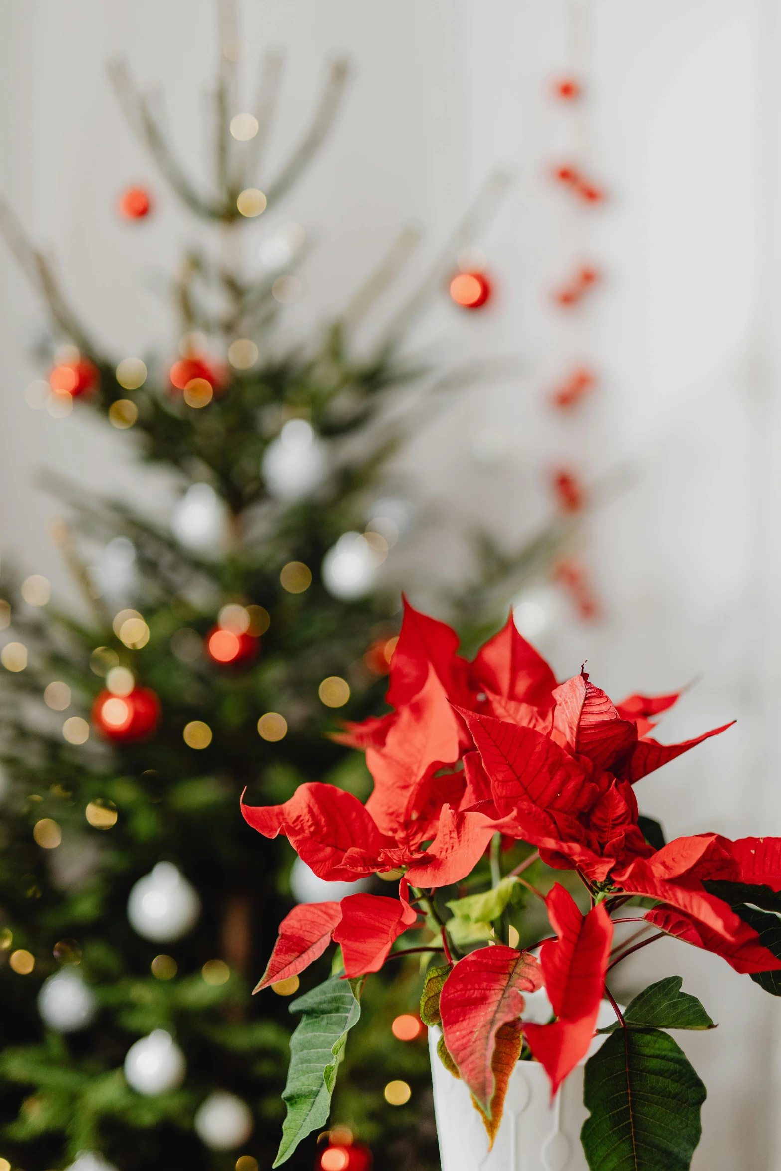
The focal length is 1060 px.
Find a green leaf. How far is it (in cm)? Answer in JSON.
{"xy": [315, 1059], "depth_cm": 49.5}
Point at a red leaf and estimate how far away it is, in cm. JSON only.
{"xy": [570, 984], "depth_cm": 43.8}
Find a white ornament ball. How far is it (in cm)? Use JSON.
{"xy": [321, 887], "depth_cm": 97.4}
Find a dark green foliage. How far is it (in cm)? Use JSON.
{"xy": [664, 1008], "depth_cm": 48.0}
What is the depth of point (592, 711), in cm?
47.4
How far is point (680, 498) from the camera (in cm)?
135.5
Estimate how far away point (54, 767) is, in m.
1.13
